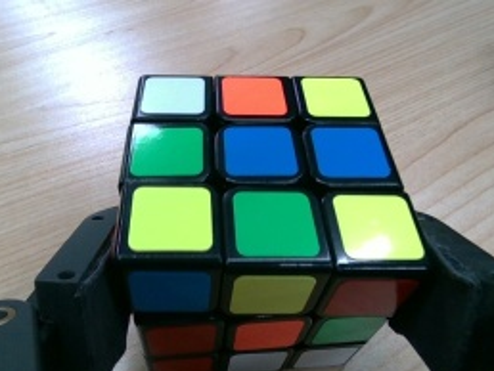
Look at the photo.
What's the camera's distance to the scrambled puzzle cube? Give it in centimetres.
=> about 6.9 cm
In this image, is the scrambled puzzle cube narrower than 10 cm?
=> yes
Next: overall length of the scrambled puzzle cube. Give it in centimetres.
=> about 7.5 cm
